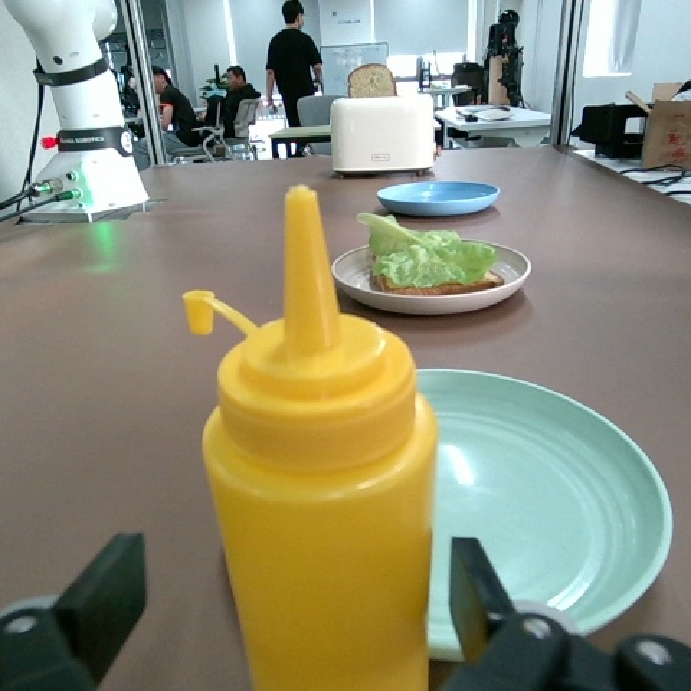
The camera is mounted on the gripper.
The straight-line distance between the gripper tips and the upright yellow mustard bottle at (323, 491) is 8.0 cm.
